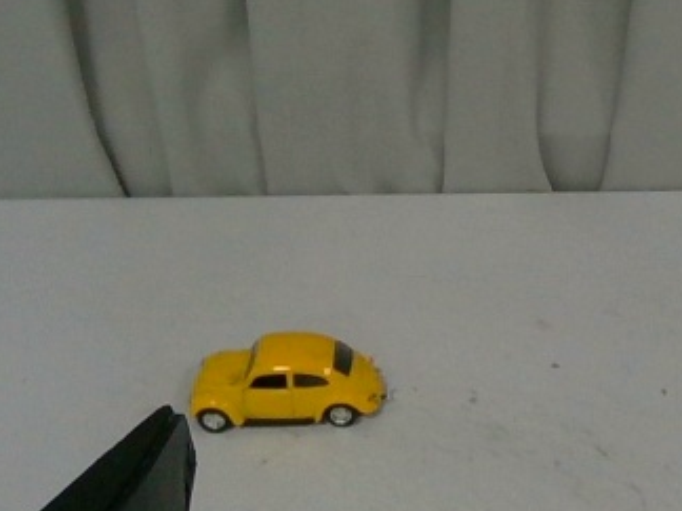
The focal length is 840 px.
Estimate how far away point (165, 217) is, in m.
0.692
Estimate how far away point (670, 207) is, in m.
0.700
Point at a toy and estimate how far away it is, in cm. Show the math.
Location: (295, 377)
Edges: (195, 385), (380, 376)
Apparent span = √((380 − 195)² + (385 − 376)²) = 185 px
True span ≈ 9.8 cm
Depth = focal length × true span ÷ apparent span = 840 × 9.8 ÷ 185 = 44.5 cm
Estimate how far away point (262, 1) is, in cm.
57.4
